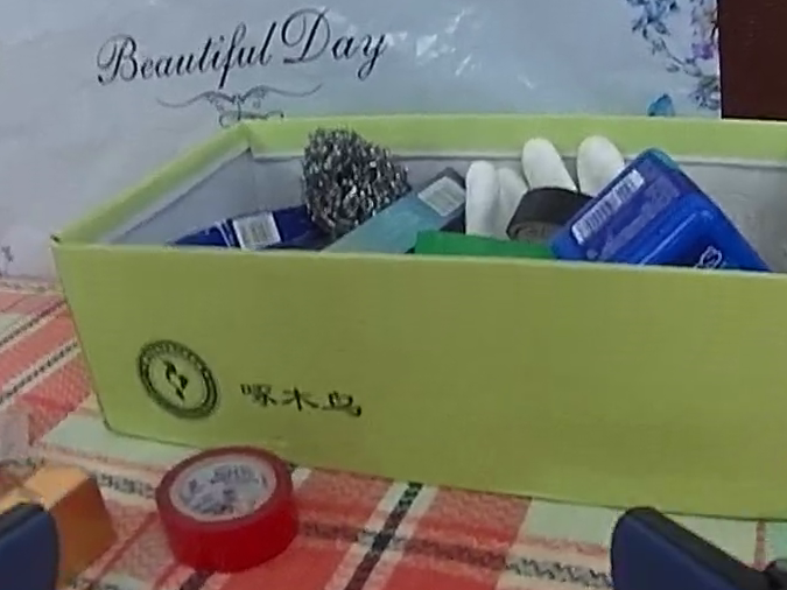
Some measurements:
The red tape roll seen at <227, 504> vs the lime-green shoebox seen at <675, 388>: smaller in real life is the red tape roll.
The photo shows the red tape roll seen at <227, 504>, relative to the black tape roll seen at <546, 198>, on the left.
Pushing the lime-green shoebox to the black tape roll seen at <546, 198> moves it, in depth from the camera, farther
